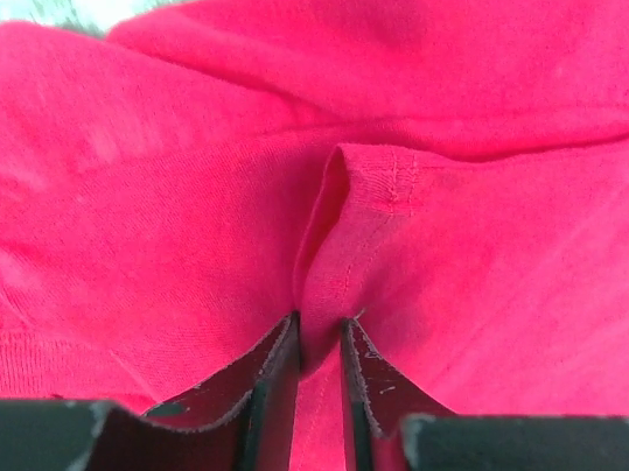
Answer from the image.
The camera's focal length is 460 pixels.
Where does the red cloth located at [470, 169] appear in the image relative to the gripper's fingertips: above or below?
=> above
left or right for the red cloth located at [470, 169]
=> right
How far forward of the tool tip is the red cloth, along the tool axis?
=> around 33 millimetres
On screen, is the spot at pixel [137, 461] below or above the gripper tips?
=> below
